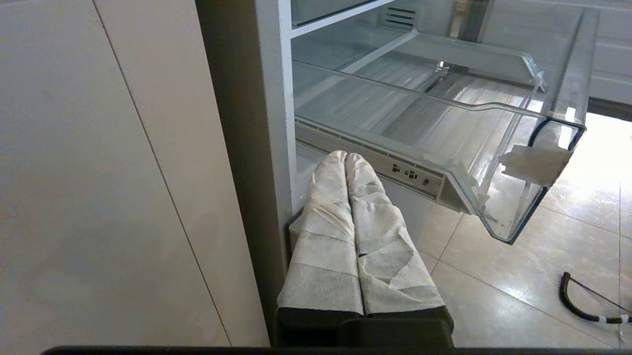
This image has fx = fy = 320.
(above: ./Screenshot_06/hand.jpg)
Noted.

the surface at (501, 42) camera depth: 628 millimeters
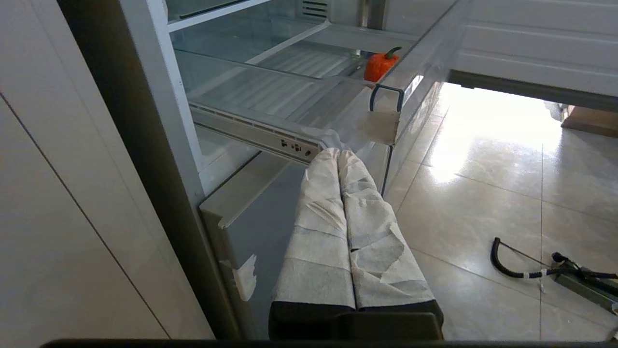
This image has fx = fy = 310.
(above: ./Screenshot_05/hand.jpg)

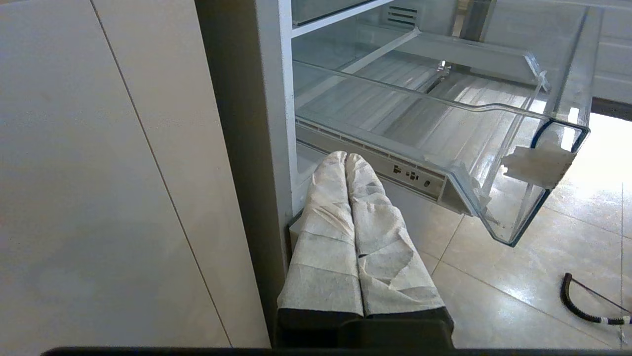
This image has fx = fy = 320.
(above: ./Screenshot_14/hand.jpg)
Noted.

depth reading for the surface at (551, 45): 582 millimeters
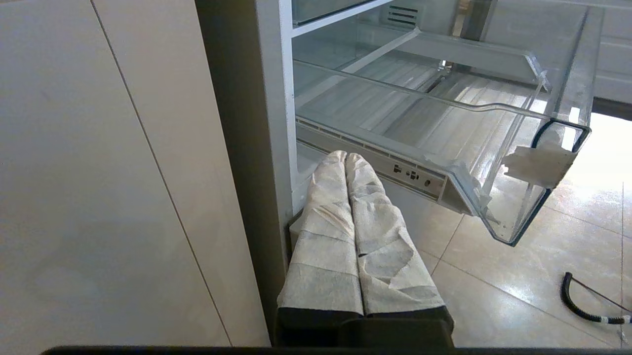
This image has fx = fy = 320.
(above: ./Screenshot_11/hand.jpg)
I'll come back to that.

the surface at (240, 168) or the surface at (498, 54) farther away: the surface at (498, 54)
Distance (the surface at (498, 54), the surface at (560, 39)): 99 millimeters
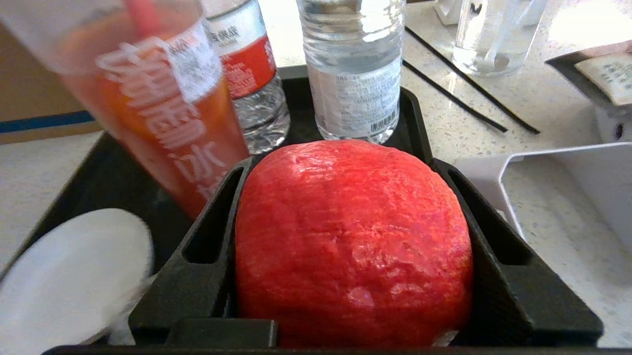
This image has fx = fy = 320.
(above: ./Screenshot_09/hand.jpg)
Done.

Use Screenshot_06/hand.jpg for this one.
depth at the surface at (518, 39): 606 millimeters
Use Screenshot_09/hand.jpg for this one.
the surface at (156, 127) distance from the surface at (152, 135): 6 millimeters
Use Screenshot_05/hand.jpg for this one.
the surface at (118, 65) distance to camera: 298 millimeters
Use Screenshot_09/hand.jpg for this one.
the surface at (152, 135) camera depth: 159 millimeters
